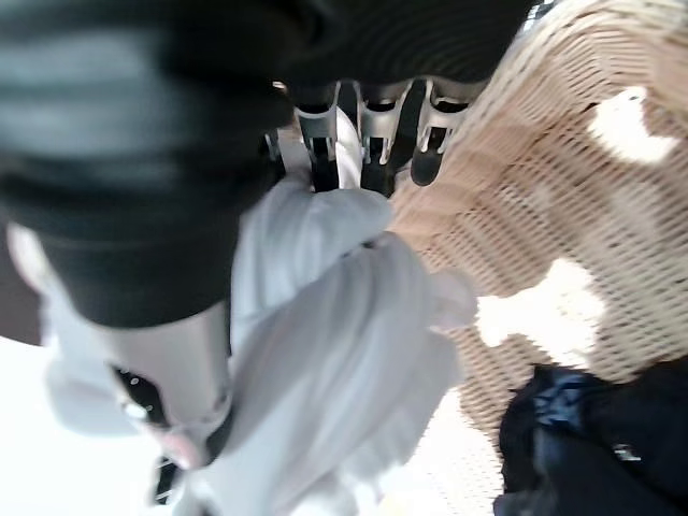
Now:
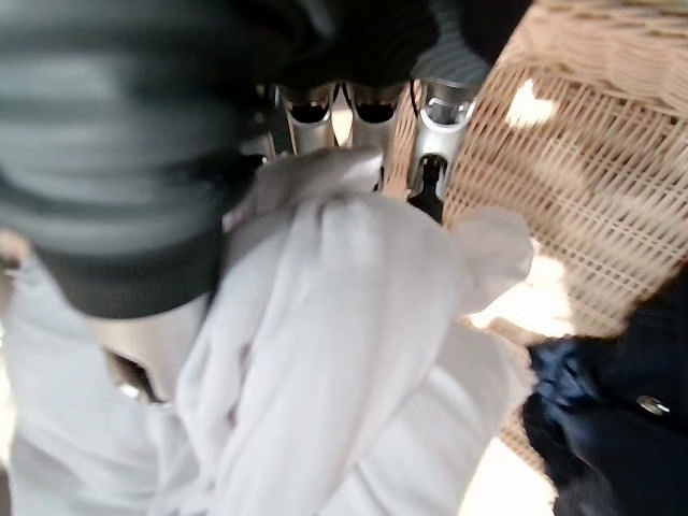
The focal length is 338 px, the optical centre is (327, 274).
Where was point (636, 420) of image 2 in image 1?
[602, 456]
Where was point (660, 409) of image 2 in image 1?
[632, 456]
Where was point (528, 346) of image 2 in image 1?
[537, 365]
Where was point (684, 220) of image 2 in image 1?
out of view
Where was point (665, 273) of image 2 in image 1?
out of view
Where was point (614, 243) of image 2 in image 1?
[661, 302]
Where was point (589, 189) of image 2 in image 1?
[661, 243]
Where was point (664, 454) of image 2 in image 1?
[618, 494]
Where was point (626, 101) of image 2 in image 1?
out of view
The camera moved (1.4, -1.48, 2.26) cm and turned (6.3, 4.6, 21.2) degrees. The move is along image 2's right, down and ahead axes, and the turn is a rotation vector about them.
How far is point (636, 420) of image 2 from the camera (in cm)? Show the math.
Same point in image 1: (602, 456)
Lens distortion: small
With the camera's turn undone = (602, 456) rotated by (-6.3, -4.6, -21.2) degrees = (623, 384)
Disparity in y = 384 - 420 = -36 px
Pixels from centre = 384 - 274 = 110 px
Depth = (focal length * move down - pixels from centre * move ahead) / disparity = (338 * (-1.48) - 110 * 2.26) / (-36) = (-500.24 - 248.6) / (-36) = -748.84 / (-36) = 20.8 cm
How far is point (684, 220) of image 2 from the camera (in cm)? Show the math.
Same point in image 1: out of view, so can't triangulate
Depth by eye ~ 20.7 cm
